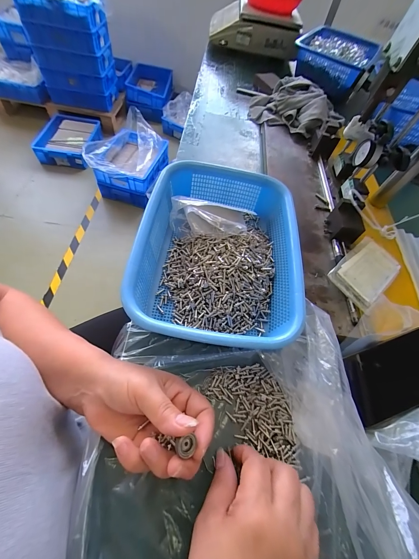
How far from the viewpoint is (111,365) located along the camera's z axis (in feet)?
0.799

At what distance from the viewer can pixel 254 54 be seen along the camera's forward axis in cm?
82.2

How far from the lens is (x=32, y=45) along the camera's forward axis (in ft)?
5.495

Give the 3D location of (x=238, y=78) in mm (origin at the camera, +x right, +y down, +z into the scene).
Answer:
(89, -624, 744)

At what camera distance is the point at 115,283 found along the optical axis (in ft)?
4.246

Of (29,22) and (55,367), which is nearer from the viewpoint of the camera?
(55,367)

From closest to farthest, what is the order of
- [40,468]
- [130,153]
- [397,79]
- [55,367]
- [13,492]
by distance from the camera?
[13,492], [40,468], [55,367], [397,79], [130,153]

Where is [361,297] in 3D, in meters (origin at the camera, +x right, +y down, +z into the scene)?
(0.213, 0.025, 0.335)

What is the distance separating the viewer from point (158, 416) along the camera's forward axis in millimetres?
200

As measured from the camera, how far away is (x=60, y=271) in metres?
1.186

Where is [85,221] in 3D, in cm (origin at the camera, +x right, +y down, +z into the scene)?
(-70.9, -33.2, 137.1)

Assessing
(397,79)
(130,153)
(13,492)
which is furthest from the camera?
(130,153)

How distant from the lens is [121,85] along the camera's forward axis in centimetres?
187.2

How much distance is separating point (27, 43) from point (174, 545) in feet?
8.944

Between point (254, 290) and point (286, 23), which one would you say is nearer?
point (254, 290)

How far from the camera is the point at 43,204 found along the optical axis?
1.383 m

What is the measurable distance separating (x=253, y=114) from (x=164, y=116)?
147.7 cm

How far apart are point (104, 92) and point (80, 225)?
3.623 feet

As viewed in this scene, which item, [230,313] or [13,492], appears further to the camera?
[230,313]

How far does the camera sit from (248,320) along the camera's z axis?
12.79 inches

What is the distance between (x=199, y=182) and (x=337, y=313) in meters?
0.297

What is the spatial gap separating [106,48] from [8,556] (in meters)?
2.365

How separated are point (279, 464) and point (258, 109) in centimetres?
74.4
